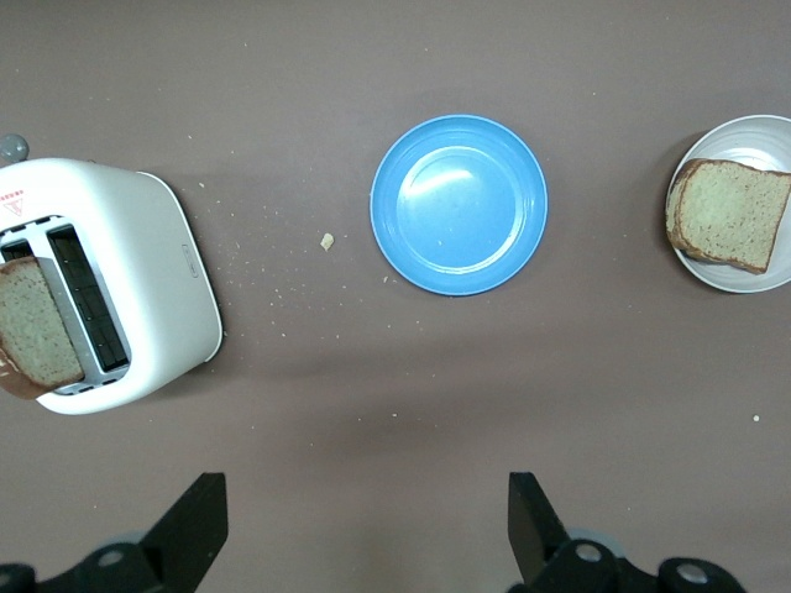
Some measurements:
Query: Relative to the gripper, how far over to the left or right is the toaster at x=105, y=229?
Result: left 0.239 m
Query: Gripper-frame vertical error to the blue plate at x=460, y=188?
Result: up 0.157 m
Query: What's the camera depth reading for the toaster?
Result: 0.402 m
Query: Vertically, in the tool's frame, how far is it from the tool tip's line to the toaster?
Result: up 0.103 m
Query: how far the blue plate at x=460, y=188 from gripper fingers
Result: 0.432 m
